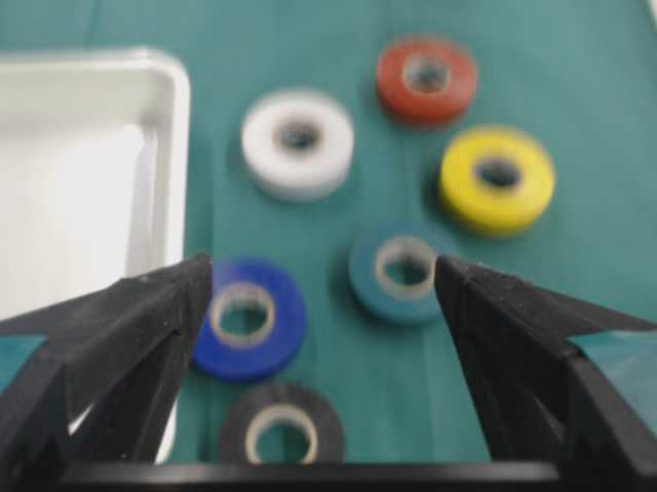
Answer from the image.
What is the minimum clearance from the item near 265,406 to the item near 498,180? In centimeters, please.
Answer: 15.3
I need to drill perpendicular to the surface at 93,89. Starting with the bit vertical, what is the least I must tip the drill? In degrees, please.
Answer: 87
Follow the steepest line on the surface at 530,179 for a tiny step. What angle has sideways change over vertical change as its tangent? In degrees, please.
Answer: 85
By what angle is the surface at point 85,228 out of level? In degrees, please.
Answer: 1
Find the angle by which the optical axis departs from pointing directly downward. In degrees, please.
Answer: 30
